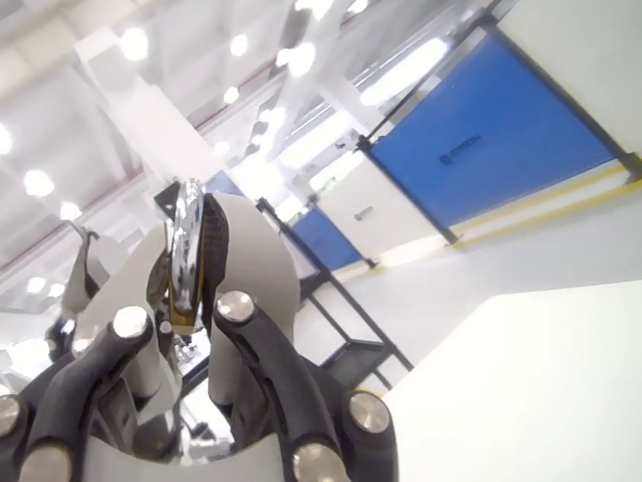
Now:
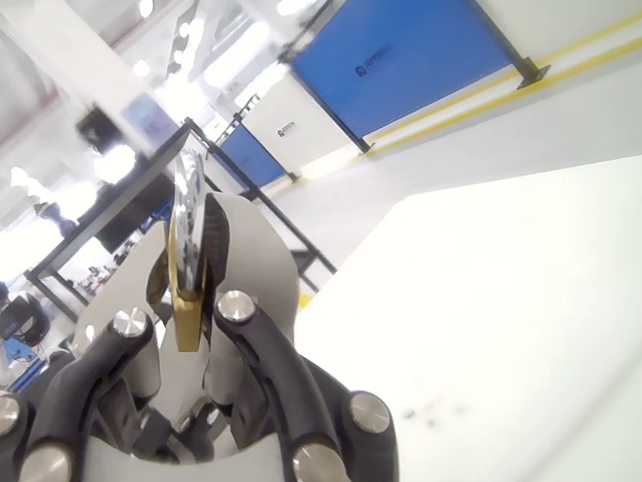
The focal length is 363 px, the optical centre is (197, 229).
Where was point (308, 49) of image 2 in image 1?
[389, 137]
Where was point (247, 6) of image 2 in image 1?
[327, 96]
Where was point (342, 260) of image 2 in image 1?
[419, 359]
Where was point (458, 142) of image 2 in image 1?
[558, 238]
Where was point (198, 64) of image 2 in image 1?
[276, 147]
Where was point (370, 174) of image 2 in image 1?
[457, 266]
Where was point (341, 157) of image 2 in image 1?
[424, 246]
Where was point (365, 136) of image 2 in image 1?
[452, 226]
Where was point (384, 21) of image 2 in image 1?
[468, 112]
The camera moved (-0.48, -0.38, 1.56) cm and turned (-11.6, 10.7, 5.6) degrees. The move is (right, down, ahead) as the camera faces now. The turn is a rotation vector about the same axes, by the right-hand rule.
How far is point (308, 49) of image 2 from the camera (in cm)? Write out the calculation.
In image 1: (389, 137)
Lens distortion: small
With the camera's turn undone = (389, 137) rotated by (11.6, -10.7, -5.6) degrees = (307, 48)
Disparity in x = 307 - 308 = -1 px, too small to triangulate
Depth ≈ 285.8 cm
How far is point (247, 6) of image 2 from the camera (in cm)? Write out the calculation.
In image 1: (327, 96)
Lens distortion: small
With the camera's turn undone = (327, 96) rotated by (11.6, -10.7, -5.6) degrees = (246, 4)
Disparity in y = 4 - 6 = -2 px, too small to triangulate
Depth ≈ 479.5 cm
